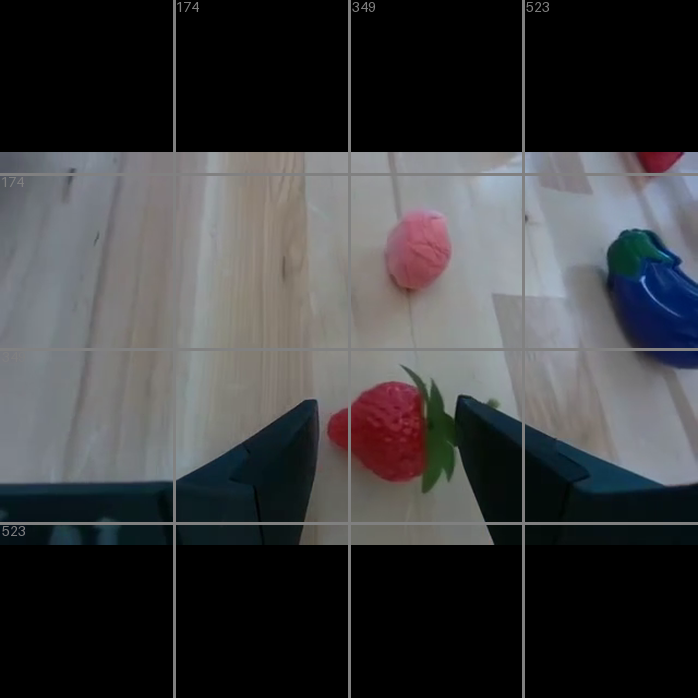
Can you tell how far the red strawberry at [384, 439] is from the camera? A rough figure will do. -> 11 cm.
